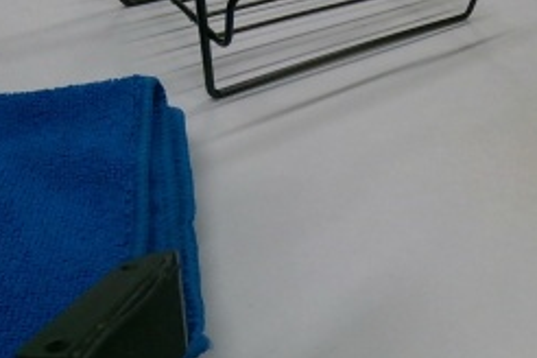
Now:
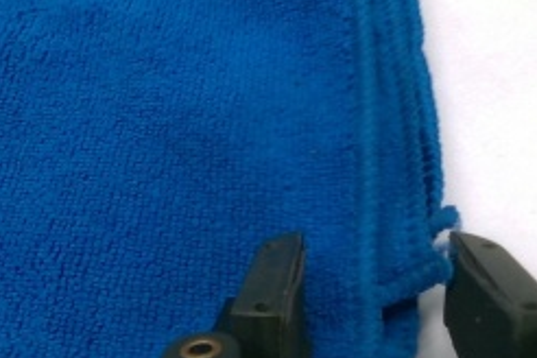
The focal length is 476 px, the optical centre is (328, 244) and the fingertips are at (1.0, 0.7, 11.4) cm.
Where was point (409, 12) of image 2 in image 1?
[184, 195]
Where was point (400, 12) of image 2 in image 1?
[175, 193]
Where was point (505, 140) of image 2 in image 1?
[259, 293]
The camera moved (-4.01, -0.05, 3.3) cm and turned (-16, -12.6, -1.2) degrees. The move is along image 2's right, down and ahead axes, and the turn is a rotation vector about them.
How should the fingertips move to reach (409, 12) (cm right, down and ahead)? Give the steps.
Same point in image 1: (184, 195)
Lens distortion: small
Without the rotation = (184, 195) rotated by (16, 12.6, 1.2) degrees = (290, 56)
Disparity in x = 290 - 409 = -119 px
Pixels from centre = 290 - 328 = -38 px
Depth = (focal length × move right - pixels from centre × move ahead) / disparity = (476 × (-4.01) - (-38) × 3.3) / (-119) = (-1908.76 - (-125.4)) / (-119) = -1783.36 / (-119) = 15.0 cm
Right of the camera = (x - centre x) × depth / focal length = (409 - 328) × 15.0 / 476 = 2.6 cm
Down from the camera = (y - centre y) × depth / focal length = (12 - 244) × 15.0 / 476 = -7.3 cm
Offset = (right, down, depth) - fingertips = (2.6, -7.3, 15.0) - (1.0, 0.7, 11.4) = (1.6, -8.0, 3.6) cm
If I closed now, would that point be between the fingertips? no
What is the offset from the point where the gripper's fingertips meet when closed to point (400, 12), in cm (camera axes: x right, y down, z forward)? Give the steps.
Same point in image 1: (175, 193)
Lens distortion: small
Without the rotation = (175, 193) rotated by (16, 12.6, 1.2) degrees = (281, 54)
Disparity in x = 281 - 400 = -119 px
Pixels from centre = 281 - 328 = -47 px
Depth = (focal length × move right - pixels from centre × move ahead) / disparity = (476 × (-4.01) - (-47) × 3.3) / (-119) = (-1908.76 - (-155.1)) / (-119) = -1753.66 / (-119) = 14.7 cm
Right of the camera = (x - centre x) × depth / focal length = (400 - 328) × 14.7 / 476 = 2.2 cm
Down from the camera = (y - centre y) × depth / focal length = (12 - 244) × 14.7 / 476 = -7.2 cm
Offset = (right, down, depth) - fingertips = (2.2, -7.2, 14.7) - (1.0, 0.7, 11.4) = (1.2, -7.9, 3.3) cm
If I closed now, would that point be between the fingertips? no
